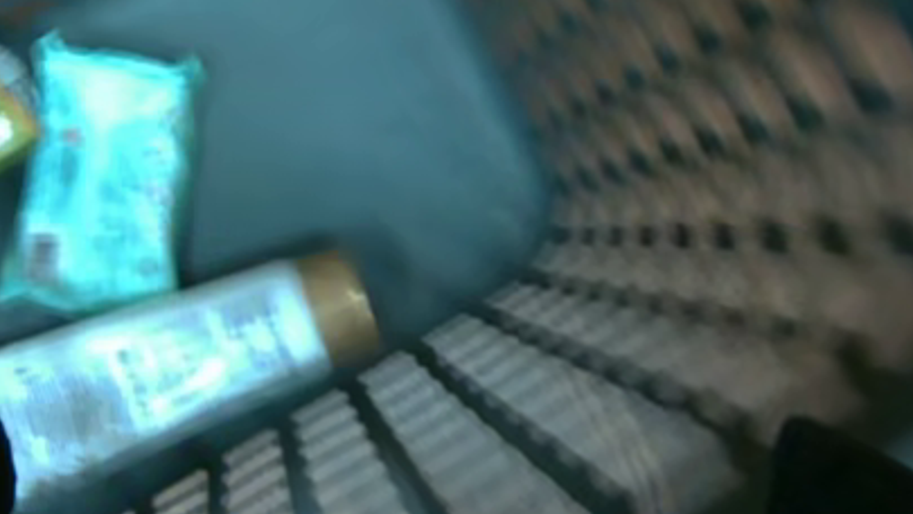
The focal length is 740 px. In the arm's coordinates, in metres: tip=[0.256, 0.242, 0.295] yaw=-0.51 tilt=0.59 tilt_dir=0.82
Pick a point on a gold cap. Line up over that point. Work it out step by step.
Gold cap: pixel (337, 296)
Spot straight below the gripper: (289, 332)
Error right in the picture ≈ 0.021 m
Error up in the picture ≈ 0.016 m
Picture right, in the arm's axes = (cos(yaw), sin(yaw)) = (cos(-0.51), sin(-0.51)) = (0.873, -0.488)
Picture up, in the arm's axes = (-sin(yaw), cos(yaw)) = (0.488, 0.873)
Move = error right × picture right + error up × picture up = 0.021 × (0.873, -0.488) + 0.016 × (0.488, 0.873) = (0.026, 0.004) m
Goal = tip + move = (0.256, 0.242) + (0.026, 0.004) = (0.282, 0.246) m
Length of the move = √(0.026² + 0.004²) = 0.026 m
Lined up before moving (within 0.02 m)? 0.026 ≥ 0.02, so no
